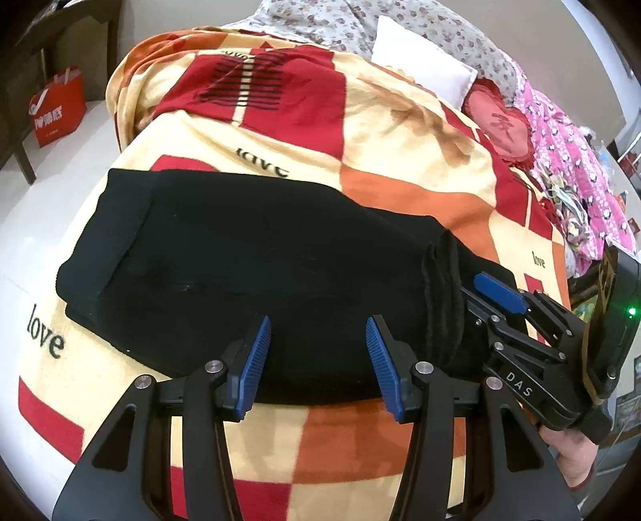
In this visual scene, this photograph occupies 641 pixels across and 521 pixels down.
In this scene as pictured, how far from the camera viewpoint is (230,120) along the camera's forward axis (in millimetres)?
229

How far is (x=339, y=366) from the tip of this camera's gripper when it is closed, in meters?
0.029

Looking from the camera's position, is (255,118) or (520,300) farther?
(255,118)

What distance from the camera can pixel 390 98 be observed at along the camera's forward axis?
258mm

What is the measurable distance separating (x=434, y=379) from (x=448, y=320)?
0.332 ft

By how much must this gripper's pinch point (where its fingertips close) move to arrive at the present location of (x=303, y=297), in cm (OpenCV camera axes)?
(-0.8, -1.3, 1.4)

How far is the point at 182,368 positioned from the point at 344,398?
98mm

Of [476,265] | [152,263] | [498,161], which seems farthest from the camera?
[498,161]

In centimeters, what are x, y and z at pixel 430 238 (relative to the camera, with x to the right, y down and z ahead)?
(10.6, -2.1, 21.2)

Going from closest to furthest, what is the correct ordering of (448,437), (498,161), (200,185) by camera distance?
(448,437) → (200,185) → (498,161)

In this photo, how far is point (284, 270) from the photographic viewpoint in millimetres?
147

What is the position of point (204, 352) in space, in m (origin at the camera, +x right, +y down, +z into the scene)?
(-0.059, 0.048, 0.113)

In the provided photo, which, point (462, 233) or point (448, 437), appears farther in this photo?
point (462, 233)

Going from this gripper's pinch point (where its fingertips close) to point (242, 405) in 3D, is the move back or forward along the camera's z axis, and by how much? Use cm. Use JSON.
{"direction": "back", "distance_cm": 6.5}

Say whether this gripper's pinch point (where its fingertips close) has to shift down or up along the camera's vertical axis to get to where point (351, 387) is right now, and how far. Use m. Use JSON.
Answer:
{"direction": "down", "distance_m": 0.042}

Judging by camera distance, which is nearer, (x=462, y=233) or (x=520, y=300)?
(x=520, y=300)

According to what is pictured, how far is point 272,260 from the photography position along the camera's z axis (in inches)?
5.78

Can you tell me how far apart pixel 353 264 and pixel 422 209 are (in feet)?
0.465

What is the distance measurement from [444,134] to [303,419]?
362mm

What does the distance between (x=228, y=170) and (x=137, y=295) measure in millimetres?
135

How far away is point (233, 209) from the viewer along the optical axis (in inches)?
5.89

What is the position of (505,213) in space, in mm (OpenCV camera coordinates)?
(316, -80, 318)

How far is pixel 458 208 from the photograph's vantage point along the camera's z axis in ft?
0.855

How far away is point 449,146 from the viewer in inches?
11.03

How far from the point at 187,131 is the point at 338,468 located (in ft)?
1.059

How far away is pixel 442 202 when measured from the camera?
0.855ft

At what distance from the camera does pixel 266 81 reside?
0.789 feet
